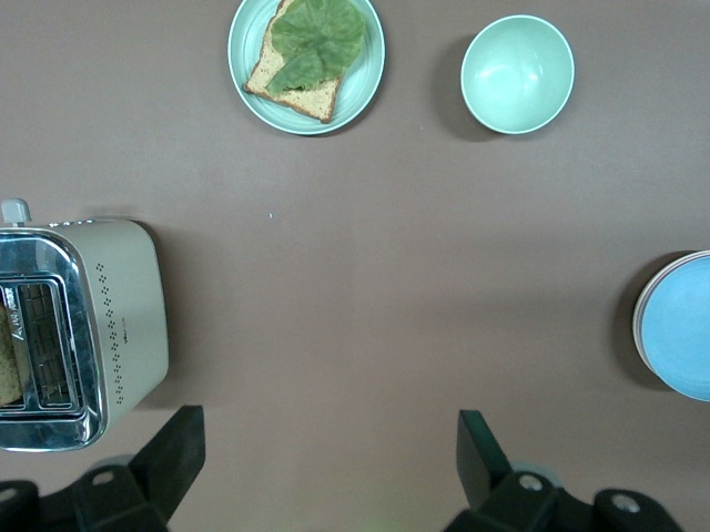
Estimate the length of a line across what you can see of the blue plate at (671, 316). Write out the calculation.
Physical span ≈ 17.7 cm
Opposite edges: (671, 263), (671, 387)
Span in pixels = 387 - 263 = 124 px
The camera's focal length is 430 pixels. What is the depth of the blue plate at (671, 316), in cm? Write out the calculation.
Distance from the camera = focal length * physical span / span in pixels = 430 * 17.7 / 124 = 61.4 cm
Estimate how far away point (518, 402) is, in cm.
64.1
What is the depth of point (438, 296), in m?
0.615
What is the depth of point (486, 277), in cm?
60.9
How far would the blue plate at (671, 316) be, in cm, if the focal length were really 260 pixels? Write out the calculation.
Distance from the camera = focal length * physical span / span in pixels = 260 * 17.7 / 124 = 37.1 cm
